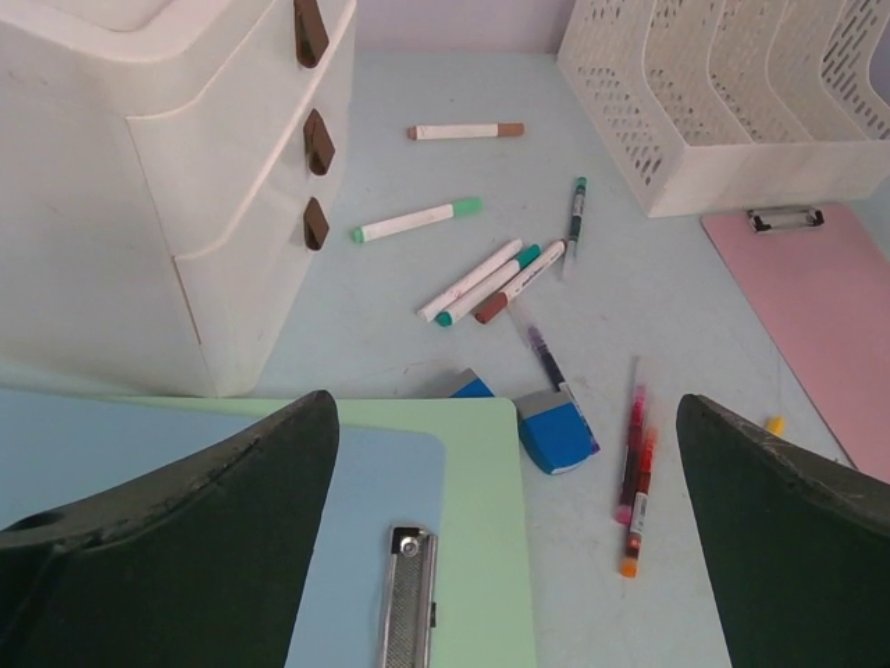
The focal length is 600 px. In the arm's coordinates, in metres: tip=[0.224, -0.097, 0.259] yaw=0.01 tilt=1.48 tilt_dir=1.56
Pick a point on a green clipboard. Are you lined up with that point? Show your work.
Green clipboard: pixel (483, 636)
Where the gripper would land if lowered straight down: (409, 596)
Offset right in the picture ≈ 0.047 m
Offset up in the picture ≈ -0.018 m
Picture right, in the arm's axes = (cos(yaw), sin(yaw)) = (cos(0.01), sin(0.01)) = (1.000, 0.010)
Picture up, in the arm's axes = (-sin(yaw), cos(yaw)) = (-0.010, 1.000)
Move = offset right × picture right + offset up × picture up = 0.047 × (1.000, 0.010) + (-0.018) × (-0.010, 1.000) = (0.047, -0.018) m
Target = tip + move = (0.224, -0.097) + (0.047, -0.018) = (0.271, -0.115) m
Distance to move = √(0.047² + (-0.018)²) = 0.050 m
Lined up (within 0.02 m)? 0.050 ≥ 0.02, so no
